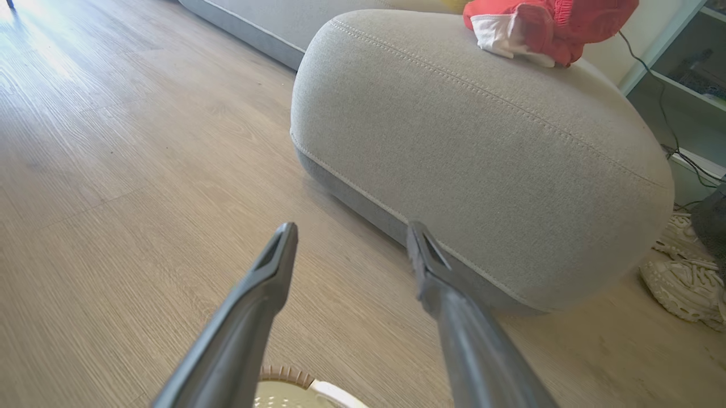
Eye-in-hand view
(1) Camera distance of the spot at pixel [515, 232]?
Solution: It's roughly 14.1 inches from the lens.
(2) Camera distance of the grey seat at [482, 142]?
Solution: It's roughly 13.4 inches from the lens.
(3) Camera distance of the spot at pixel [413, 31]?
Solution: It's roughly 15.2 inches from the lens.
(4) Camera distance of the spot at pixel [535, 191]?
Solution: It's roughly 12.9 inches from the lens.
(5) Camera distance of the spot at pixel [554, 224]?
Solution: It's roughly 13.0 inches from the lens.
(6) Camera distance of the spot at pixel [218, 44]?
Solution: It's roughly 40.5 inches from the lens.
